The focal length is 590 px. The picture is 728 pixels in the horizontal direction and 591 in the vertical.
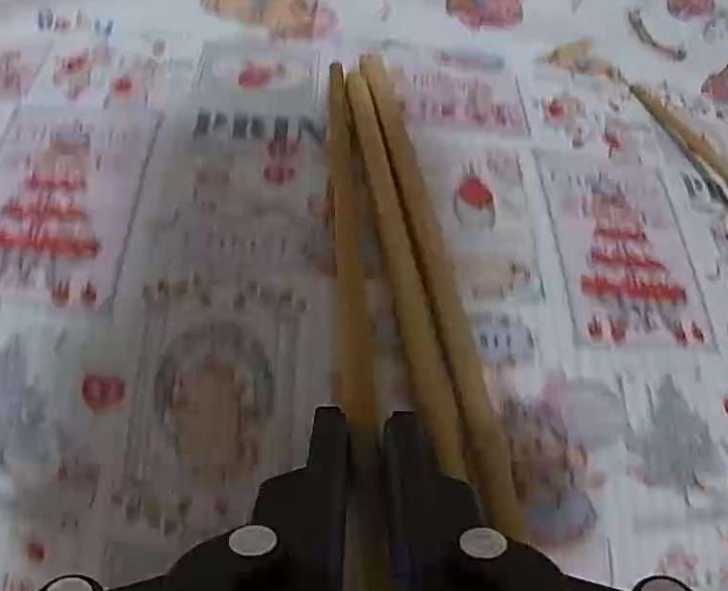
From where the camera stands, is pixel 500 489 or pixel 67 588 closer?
pixel 67 588

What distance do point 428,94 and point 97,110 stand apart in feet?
0.362

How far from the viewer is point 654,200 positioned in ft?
0.614

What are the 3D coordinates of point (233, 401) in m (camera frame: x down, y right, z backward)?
(0.024, -0.030, -0.131)

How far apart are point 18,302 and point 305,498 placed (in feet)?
0.312

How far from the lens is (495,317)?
0.153 m

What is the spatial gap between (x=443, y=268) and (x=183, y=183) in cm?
7.6

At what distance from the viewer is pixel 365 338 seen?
0.143 m

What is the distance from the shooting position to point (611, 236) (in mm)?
175

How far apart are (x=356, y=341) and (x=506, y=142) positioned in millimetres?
90

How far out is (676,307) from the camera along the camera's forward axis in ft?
0.541

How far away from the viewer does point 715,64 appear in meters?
0.213

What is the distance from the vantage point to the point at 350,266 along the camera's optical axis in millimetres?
153

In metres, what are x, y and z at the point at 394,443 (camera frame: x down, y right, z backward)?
(0.027, 0.006, -0.105)

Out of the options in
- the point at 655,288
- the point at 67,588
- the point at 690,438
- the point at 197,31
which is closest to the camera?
the point at 67,588

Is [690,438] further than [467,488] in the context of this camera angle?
Yes

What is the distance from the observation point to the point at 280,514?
3.36 inches

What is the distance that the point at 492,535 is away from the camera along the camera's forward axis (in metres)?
0.079

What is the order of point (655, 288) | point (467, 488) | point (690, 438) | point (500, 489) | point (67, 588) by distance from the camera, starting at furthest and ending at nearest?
1. point (655, 288)
2. point (690, 438)
3. point (500, 489)
4. point (467, 488)
5. point (67, 588)

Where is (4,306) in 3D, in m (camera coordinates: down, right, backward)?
(0.004, -0.092, -0.132)

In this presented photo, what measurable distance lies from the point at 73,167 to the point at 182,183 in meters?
0.035

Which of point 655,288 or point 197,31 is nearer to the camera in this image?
point 655,288

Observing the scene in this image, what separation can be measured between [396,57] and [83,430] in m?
0.160
